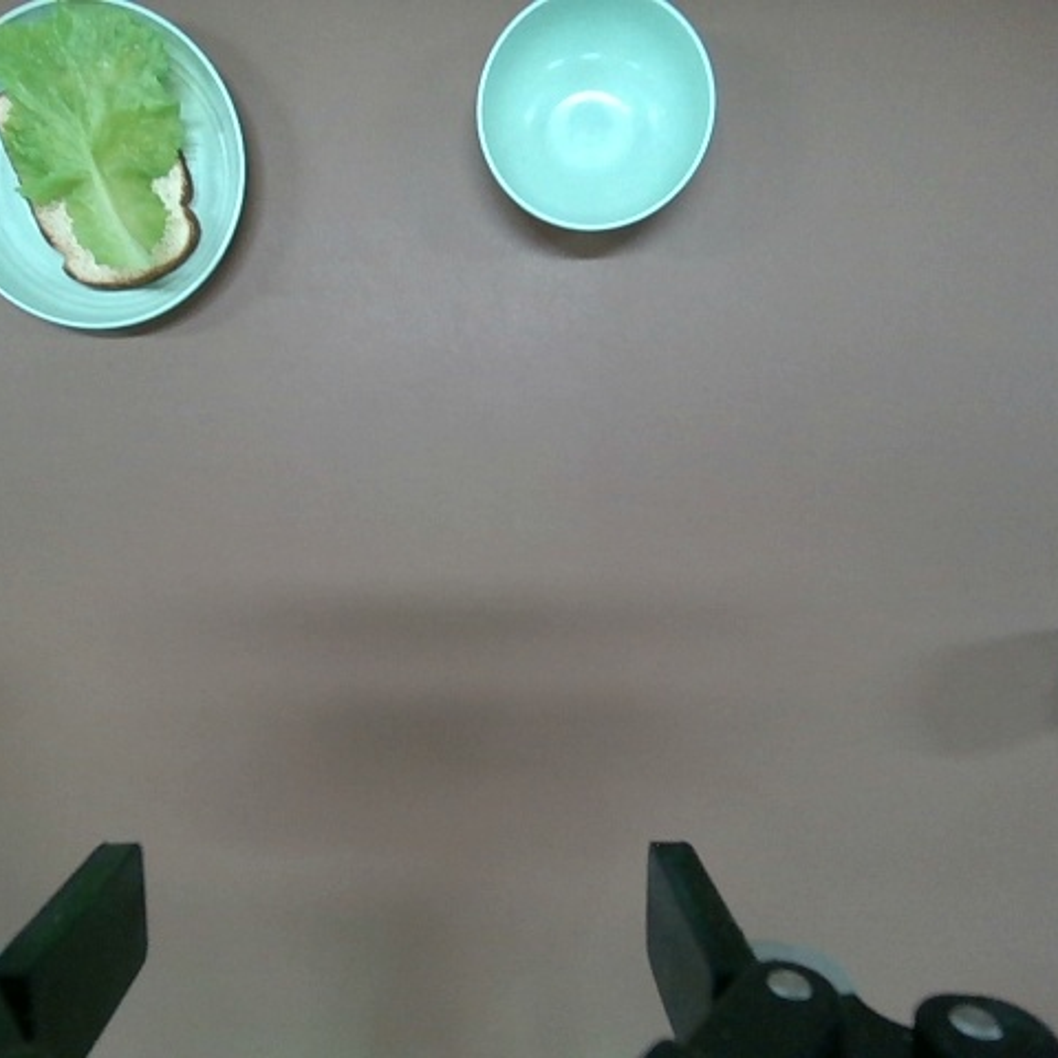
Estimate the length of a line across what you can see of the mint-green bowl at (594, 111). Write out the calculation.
Physical span ≈ 13.8 cm
Opposite edges: (477, 116), (715, 116)
Span in pixels = 715 - 477 = 238 px
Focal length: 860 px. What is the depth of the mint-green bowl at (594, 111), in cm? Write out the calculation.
Distance = focal length · physical span / span in pixels = 860 · 13.8 / 238 = 49.9 cm
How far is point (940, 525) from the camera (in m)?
0.564
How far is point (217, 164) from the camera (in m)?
0.546
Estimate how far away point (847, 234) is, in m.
0.539
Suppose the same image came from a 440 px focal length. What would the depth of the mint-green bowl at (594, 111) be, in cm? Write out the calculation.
Distance = focal length · physical span / span in pixels = 440 · 13.8 / 238 = 25.5 cm
